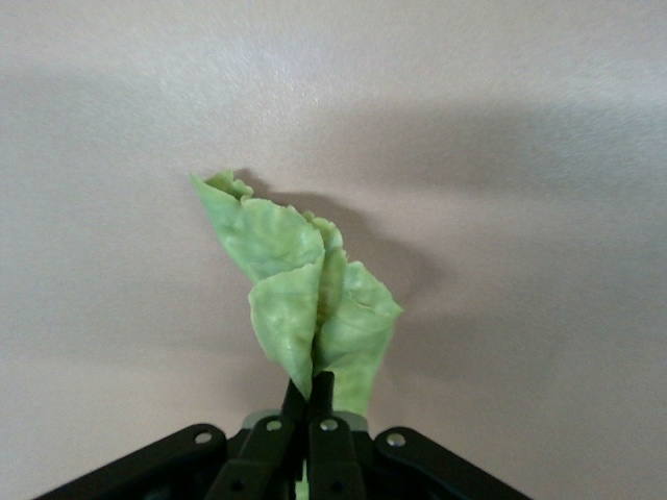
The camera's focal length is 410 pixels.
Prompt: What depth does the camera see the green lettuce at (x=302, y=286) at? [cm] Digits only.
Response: 14.3

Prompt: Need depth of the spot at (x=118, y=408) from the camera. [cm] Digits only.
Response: 22.3

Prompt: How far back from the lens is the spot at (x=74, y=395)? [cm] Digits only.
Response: 22.3

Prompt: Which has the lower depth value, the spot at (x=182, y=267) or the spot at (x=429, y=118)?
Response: spot at (x=429, y=118)

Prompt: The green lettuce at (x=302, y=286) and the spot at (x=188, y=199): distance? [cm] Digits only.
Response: 7.5

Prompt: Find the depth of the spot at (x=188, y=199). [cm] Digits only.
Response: 18.0

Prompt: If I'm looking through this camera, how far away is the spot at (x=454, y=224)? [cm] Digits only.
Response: 17.2

